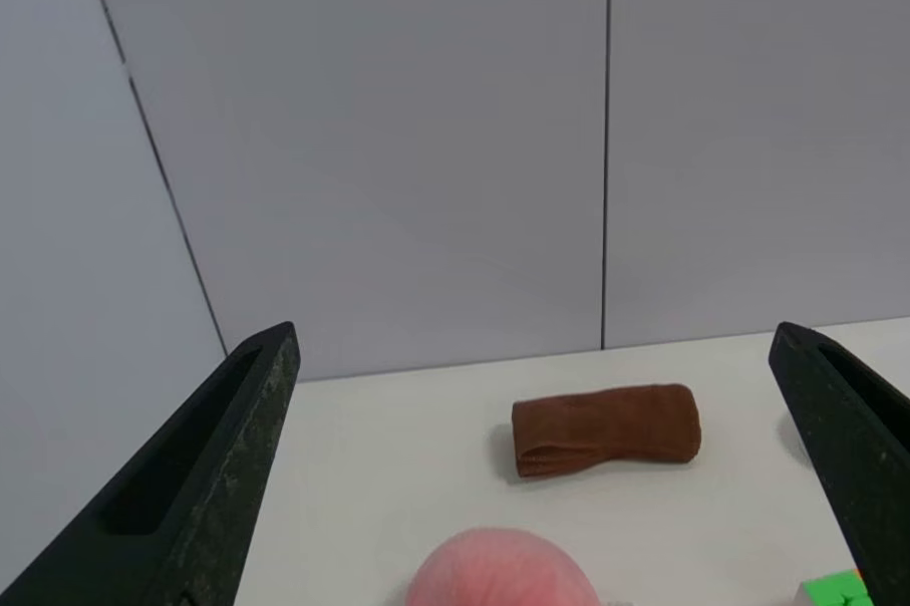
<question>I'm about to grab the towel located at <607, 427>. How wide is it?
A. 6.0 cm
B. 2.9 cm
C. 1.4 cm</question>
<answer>A</answer>
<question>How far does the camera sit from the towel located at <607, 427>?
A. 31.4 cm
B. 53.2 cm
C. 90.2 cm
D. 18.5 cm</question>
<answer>B</answer>
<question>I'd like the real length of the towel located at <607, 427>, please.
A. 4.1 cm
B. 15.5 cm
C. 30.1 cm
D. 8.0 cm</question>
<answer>B</answer>
